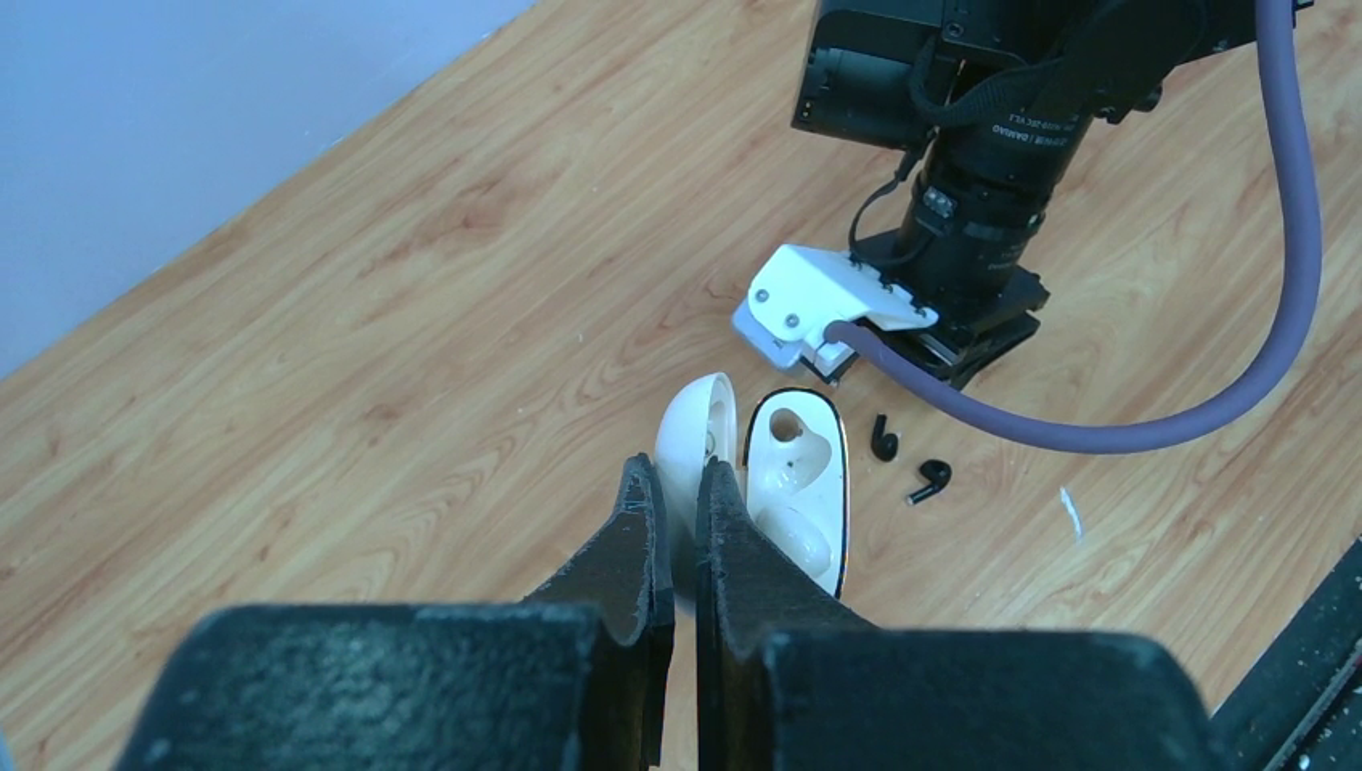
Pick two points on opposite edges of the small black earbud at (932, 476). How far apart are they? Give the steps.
True span ≈ 3.3 cm
Edge pixels: (908, 501), (946, 463)
Span in the image = √((946 - 908)² + (501 - 463)²) = 54 px
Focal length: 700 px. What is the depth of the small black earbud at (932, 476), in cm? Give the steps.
Distance from the camera = focal length · true span / span in the image = 700 · 3.3 / 54 = 42.8 cm
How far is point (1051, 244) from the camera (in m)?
0.468
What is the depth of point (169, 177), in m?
0.514
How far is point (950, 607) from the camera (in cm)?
38.8
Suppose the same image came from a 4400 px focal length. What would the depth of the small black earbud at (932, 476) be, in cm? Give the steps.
Distance from the camera = focal length · true span / span in the image = 4400 · 3.3 / 54 = 268.9 cm
